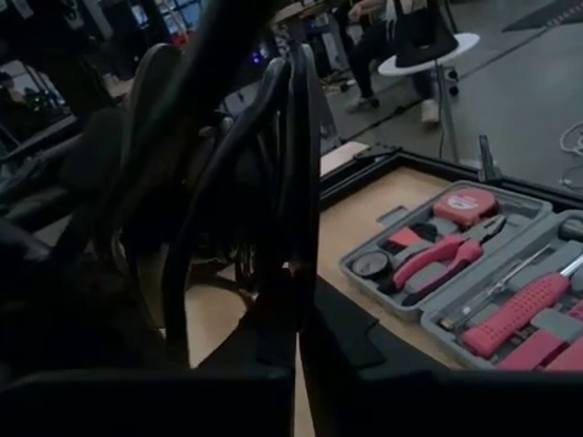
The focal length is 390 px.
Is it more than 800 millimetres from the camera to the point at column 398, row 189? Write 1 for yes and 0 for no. 0
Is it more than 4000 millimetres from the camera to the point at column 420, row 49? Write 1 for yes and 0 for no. 0
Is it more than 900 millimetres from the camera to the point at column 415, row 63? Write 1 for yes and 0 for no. 1
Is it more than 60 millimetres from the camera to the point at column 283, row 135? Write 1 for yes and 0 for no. 1
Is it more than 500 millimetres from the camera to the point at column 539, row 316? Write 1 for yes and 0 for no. 0
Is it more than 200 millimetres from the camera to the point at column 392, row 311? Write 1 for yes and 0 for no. 1
